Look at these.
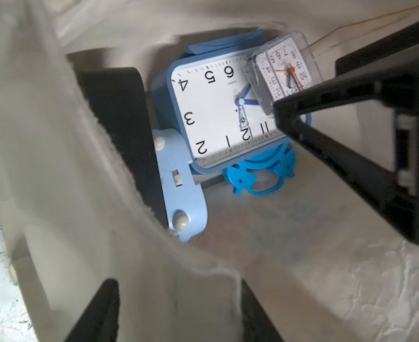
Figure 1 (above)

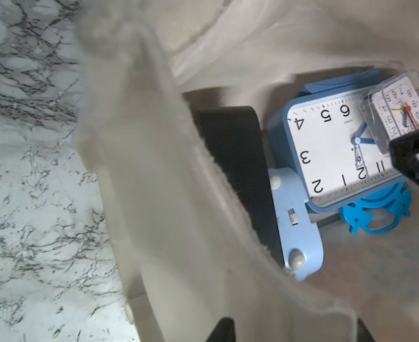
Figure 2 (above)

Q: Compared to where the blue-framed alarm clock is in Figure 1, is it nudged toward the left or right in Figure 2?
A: right
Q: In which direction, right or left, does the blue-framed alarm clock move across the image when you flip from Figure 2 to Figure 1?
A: left
